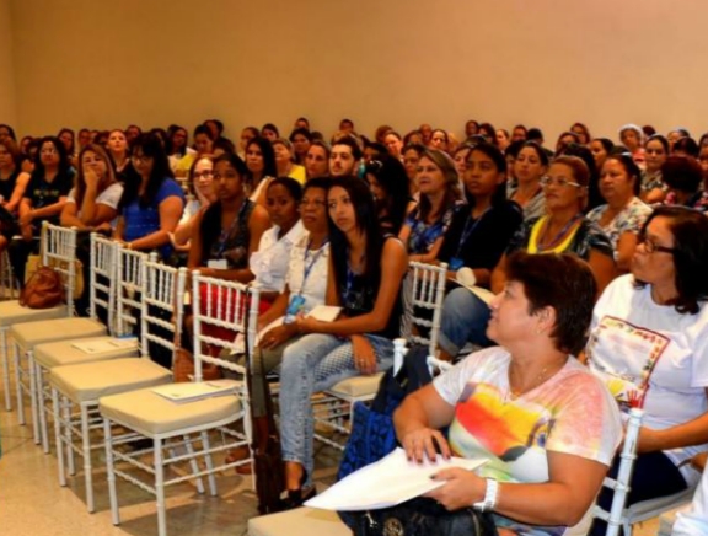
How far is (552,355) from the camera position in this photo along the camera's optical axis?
2152 mm

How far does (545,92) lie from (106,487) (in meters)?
9.78

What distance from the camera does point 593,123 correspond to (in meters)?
12.6

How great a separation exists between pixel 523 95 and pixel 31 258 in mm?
7338

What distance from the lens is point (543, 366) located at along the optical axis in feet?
7.08

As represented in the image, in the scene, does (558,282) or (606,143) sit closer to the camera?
(558,282)

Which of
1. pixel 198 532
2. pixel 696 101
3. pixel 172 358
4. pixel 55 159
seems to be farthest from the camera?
pixel 696 101

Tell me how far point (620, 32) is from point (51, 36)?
771 centimetres

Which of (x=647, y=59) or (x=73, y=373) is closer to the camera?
(x=73, y=373)

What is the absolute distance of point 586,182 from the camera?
412 centimetres

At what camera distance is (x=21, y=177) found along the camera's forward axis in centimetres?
841

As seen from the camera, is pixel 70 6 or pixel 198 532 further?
pixel 70 6

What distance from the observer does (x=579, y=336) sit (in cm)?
215

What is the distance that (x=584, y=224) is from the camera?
400 centimetres

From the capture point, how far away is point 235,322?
379 centimetres

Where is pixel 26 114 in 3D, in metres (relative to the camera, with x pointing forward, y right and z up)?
(14.28, -4.79, 2.24)

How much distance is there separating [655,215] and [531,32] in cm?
1020

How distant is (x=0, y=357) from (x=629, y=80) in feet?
29.4

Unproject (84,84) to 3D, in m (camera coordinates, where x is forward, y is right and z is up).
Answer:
(13.97, -3.84, 2.61)

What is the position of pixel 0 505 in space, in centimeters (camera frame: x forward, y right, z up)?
(381, -141, -95)

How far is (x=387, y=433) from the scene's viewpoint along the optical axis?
232 cm

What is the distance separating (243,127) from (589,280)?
11716mm

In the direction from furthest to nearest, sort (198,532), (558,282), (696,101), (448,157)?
(696,101)
(448,157)
(198,532)
(558,282)
